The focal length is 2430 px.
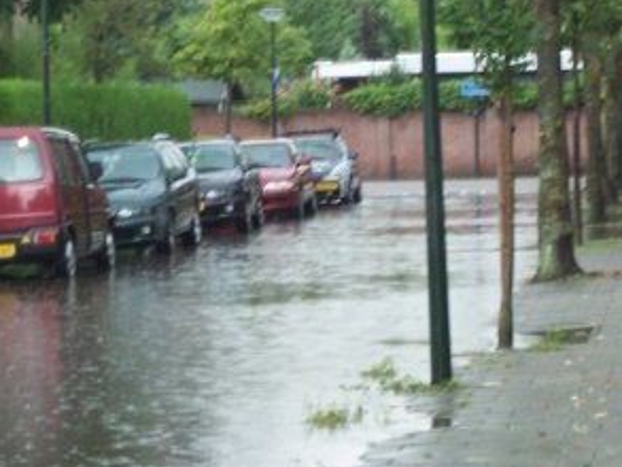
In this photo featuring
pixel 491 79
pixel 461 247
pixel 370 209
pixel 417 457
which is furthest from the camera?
pixel 370 209

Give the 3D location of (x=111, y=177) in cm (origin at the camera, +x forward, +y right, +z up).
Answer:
(3536, -291, 82)

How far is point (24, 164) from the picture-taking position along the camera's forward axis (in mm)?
28821

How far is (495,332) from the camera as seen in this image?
19.7 meters

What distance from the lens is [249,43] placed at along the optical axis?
7881cm

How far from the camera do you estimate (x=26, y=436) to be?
1375cm

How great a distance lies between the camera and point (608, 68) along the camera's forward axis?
4633 centimetres

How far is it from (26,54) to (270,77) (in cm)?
1727

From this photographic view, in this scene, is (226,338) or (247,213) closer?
(226,338)

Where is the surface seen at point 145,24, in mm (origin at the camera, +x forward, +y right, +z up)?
(69493, -4738, 5984)

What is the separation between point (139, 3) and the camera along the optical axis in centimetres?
6868

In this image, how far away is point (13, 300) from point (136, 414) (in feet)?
36.1

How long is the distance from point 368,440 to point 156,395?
2.81 m

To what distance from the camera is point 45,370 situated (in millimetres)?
17530

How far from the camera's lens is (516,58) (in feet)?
61.1

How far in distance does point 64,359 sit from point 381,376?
10.1 ft

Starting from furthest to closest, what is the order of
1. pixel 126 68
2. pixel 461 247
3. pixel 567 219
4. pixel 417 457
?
pixel 126 68 → pixel 461 247 → pixel 567 219 → pixel 417 457

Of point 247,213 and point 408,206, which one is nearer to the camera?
point 247,213

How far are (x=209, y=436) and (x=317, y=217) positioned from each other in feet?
117

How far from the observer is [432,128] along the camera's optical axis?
52.6ft

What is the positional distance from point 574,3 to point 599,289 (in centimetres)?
915

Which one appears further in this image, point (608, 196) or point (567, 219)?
point (608, 196)

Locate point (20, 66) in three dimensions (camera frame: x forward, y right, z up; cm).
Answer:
(5888, -706, 405)
